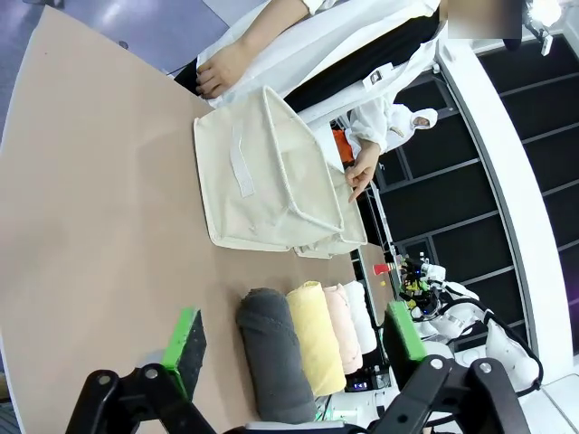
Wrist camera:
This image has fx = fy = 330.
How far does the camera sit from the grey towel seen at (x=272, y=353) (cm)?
around 41.5 centimetres
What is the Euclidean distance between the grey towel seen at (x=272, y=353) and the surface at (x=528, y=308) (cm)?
around 490.6 centimetres
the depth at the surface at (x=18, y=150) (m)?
around 0.216 metres
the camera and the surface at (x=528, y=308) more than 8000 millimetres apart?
no
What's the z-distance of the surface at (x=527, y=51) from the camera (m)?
around 3.771 metres
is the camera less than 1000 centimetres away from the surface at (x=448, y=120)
yes
